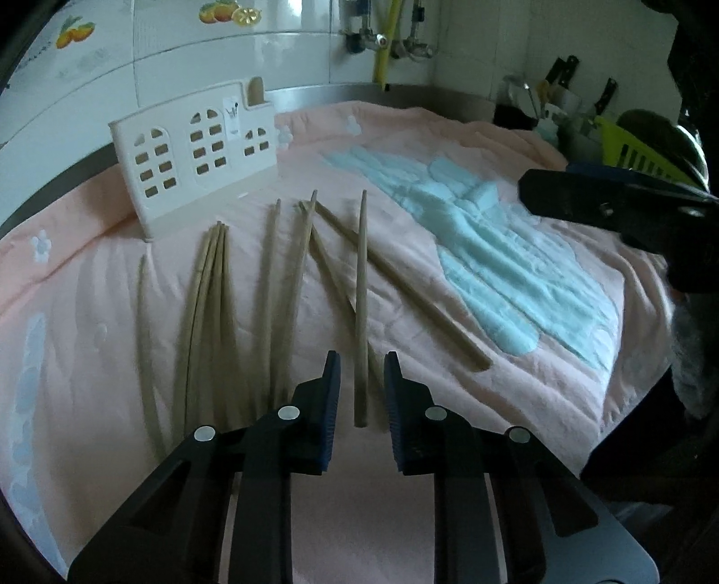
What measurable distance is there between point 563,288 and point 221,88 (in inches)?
15.27

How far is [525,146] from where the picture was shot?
400mm

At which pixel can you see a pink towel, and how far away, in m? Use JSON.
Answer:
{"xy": [450, 373], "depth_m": 0.150}

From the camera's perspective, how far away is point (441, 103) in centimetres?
56.4

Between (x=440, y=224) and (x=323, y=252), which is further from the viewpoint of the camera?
(x=440, y=224)

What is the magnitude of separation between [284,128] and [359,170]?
153 mm

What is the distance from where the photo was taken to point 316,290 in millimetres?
194

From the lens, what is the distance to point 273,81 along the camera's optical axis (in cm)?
33.9

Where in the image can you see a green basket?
(629, 148)

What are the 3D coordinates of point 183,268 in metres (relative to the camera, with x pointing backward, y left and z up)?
(-0.206, 0.157, 0.019)

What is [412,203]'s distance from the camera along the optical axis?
289mm

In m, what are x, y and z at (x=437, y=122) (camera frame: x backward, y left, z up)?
(-0.505, -0.162, 0.365)

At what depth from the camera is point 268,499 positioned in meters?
0.042

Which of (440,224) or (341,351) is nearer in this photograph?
(341,351)

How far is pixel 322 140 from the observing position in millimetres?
429

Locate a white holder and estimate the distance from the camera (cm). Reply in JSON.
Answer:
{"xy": [193, 157], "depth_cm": 22.5}

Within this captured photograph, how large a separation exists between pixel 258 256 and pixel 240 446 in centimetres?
17.9

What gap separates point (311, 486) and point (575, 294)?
10.06 inches

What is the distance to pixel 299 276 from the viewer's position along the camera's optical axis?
0.201 m

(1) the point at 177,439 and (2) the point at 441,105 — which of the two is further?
(2) the point at 441,105
